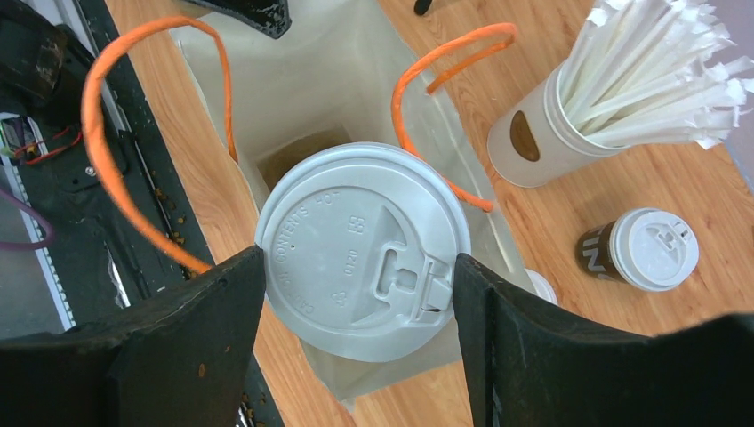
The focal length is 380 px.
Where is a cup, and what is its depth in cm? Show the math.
Location: (538, 147)
Edge pixels: (518, 105), (570, 171)
Size in pixels = sqrt((570 - 518)^2 + (171 - 105)^2) = 84 px
True size ≈ 9.2 cm
Depth = focal length * true size / size in pixels = 380 * 9.2 / 84 = 41.6 cm
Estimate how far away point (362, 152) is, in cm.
14.3
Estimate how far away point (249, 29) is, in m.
0.223
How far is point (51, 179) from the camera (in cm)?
42.1
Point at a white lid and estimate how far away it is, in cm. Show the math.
Location: (362, 236)
Edge pixels: (331, 353), (389, 146)
Size in pixels = sqrt((389 - 331)^2 + (353 - 146)^2) = 215 px
True size ≈ 8.2 cm
Depth = focal length * true size / size in pixels = 380 * 8.2 / 215 = 14.5 cm
